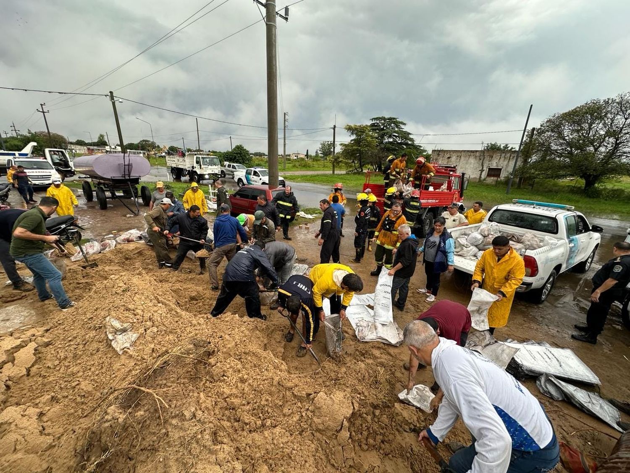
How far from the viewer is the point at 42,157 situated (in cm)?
1966

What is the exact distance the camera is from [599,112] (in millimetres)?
16688

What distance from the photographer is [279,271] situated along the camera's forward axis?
4.45m

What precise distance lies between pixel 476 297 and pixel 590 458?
1557mm

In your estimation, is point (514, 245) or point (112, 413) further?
point (514, 245)

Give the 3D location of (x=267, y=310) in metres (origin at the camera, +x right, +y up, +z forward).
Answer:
(-0.76, -1.19, 4.10)

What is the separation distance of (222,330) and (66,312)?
2.29m

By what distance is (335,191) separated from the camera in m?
7.67

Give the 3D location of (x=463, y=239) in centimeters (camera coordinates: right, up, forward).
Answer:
(307, -6, 530)

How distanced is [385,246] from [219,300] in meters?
3.13

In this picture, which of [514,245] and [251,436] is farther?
[514,245]

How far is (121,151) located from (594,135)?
34.7 meters

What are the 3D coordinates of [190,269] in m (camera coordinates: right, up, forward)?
(-2.68, -0.70, 5.50)

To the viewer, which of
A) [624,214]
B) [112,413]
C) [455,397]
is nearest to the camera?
[455,397]

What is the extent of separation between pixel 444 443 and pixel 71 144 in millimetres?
95579

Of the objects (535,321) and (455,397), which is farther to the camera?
(535,321)

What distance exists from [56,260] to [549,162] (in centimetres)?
2602

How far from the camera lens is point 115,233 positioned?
7.31m

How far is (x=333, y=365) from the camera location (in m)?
2.92

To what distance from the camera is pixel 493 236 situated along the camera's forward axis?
5.27 m

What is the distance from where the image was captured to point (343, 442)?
2068 millimetres

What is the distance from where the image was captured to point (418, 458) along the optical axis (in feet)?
6.76

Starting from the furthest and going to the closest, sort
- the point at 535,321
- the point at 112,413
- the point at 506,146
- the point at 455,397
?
the point at 506,146
the point at 535,321
the point at 112,413
the point at 455,397
